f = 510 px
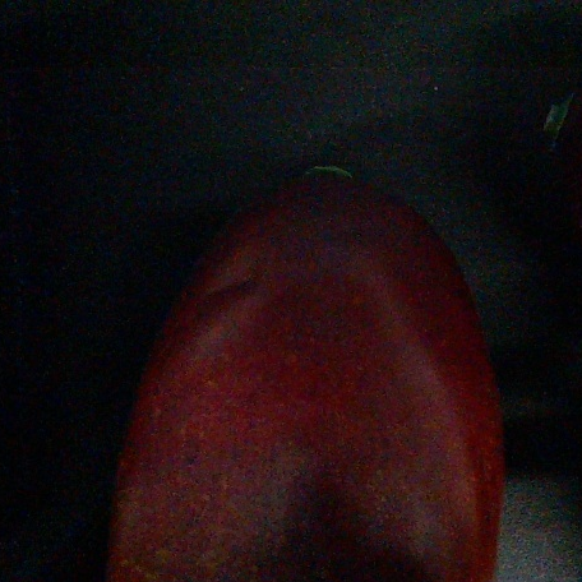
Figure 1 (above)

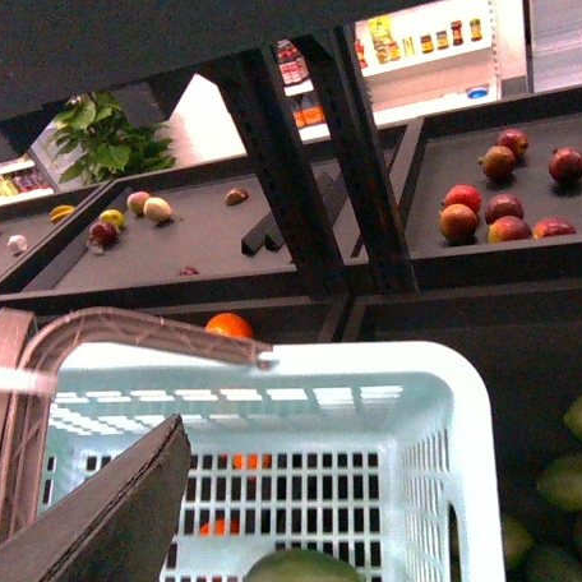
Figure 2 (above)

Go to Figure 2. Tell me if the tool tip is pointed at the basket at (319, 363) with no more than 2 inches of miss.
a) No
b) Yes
a) No
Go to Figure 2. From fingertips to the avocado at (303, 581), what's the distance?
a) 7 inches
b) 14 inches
b) 14 inches
